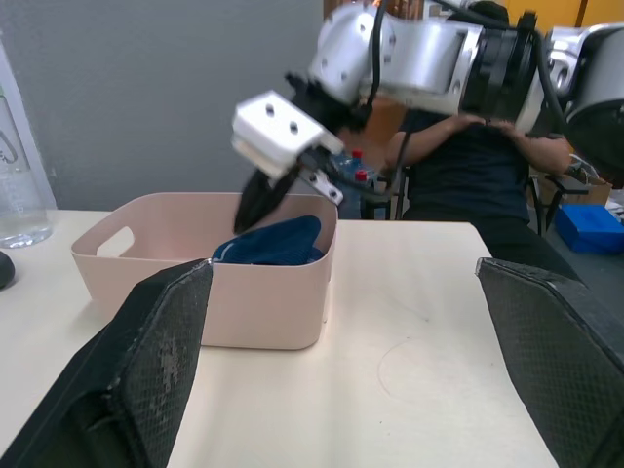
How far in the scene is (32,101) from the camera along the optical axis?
27.39 inches

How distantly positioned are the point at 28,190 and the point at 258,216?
41.4 centimetres

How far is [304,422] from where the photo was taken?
28.3cm

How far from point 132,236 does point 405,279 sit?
0.331 metres

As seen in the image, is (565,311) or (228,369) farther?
(228,369)

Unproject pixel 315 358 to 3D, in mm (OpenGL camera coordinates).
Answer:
(4, -111, -340)

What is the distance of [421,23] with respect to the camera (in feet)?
0.867

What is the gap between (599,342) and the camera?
6.1cm

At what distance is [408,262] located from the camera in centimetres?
48.4

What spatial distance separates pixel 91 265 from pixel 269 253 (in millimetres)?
151

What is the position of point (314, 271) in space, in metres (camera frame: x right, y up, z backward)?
(0.002, -0.031, -0.307)

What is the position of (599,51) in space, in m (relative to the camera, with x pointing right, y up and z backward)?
(0.176, 0.111, -0.234)

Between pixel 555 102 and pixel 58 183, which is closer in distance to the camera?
pixel 555 102

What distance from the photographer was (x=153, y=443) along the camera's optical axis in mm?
63

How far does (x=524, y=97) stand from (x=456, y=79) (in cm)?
4.6

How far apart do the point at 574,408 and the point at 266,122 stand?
23.3cm

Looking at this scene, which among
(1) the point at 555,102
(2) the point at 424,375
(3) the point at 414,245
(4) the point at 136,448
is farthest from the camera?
(3) the point at 414,245

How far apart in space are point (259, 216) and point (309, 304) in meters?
0.096

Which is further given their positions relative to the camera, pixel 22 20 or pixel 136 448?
pixel 22 20

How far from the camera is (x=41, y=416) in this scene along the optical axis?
54mm

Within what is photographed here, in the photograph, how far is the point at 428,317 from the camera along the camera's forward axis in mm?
387

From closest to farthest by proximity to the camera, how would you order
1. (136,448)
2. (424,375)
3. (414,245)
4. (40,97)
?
(136,448)
(424,375)
(414,245)
(40,97)

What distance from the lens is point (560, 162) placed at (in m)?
0.958
